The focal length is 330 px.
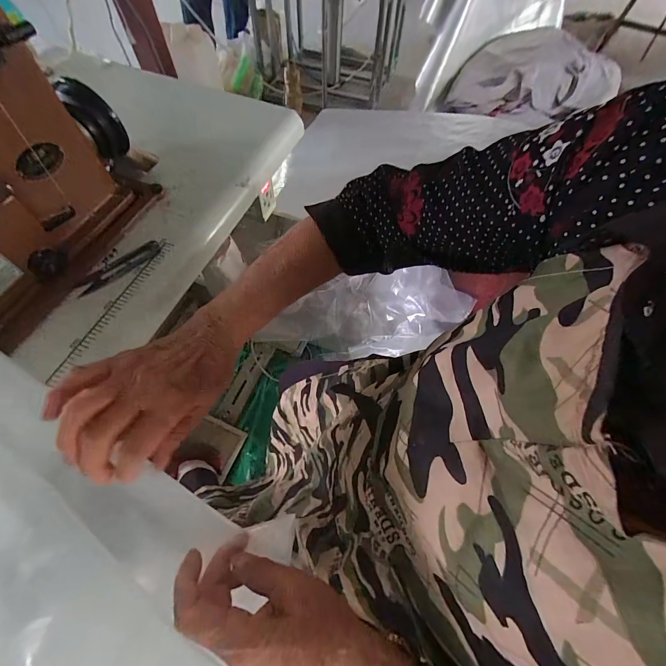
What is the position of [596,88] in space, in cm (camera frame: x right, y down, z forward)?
(77.9, -72.3, 97.7)

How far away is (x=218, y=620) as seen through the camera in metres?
0.207

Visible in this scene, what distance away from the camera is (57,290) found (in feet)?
1.199

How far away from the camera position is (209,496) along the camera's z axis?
65.3cm

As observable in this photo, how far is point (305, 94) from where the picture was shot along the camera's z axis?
1.700m

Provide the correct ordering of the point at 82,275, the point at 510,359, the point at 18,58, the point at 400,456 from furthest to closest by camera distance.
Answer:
1. the point at 82,275
2. the point at 18,58
3. the point at 400,456
4. the point at 510,359

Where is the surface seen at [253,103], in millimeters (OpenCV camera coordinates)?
(-132, -383, 551)

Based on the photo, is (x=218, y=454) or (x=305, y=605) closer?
(x=305, y=605)

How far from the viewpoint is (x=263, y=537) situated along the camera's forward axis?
0.283 m

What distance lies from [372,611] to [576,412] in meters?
0.307

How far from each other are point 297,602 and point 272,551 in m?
0.053

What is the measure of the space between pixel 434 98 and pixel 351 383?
99.9 centimetres

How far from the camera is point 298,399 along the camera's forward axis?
624 millimetres

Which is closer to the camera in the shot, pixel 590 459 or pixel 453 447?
pixel 590 459

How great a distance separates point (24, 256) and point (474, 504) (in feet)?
1.533

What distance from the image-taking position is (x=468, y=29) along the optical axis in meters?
0.954

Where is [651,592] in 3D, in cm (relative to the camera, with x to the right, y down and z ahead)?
(12.9, 10.5, 13.4)

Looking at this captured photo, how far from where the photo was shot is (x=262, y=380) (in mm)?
1027

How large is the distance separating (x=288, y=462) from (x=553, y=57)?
1312 millimetres

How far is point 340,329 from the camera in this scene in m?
1.101

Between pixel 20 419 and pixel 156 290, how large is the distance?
18.4 cm

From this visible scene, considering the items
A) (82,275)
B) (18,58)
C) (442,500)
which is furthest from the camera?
(82,275)

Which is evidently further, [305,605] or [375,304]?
[375,304]
